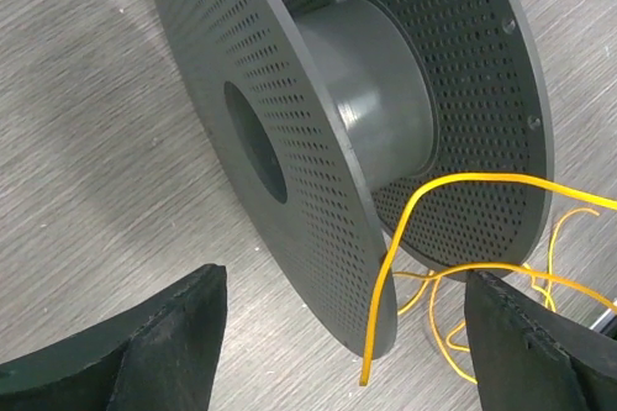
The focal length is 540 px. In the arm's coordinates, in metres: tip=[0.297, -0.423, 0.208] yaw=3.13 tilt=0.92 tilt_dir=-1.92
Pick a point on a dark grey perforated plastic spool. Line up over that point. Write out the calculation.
Dark grey perforated plastic spool: at (311, 85)
Going straight down, the gripper lands at: (225, 239)
Error right in the image ≈ -0.016 m (measured in the arm's xy plane; from this camera angle, the point appears right of the landing spot)
Error up in the image ≈ 0.049 m
Image right, in the arm's axes = (cos(yaw), sin(yaw)) = (cos(3.13), sin(3.13)) = (-1.000, 0.012)
Image up, in the arm's axes = (-sin(yaw), cos(yaw)) = (-0.012, -1.000)
Move = error right × image right + error up × image up = -0.016 × (-1.000, 0.012) + 0.049 × (-0.012, -1.000) = (0.015, -0.049) m
Target = tip + move = (0.297, -0.423) + (0.015, -0.049) = (0.312, -0.472) m
Distance to move = √(0.015² + (-0.049)²) = 0.051 m
Already lined up (within 0.02 m)? 0.051 ≥ 0.02, so no
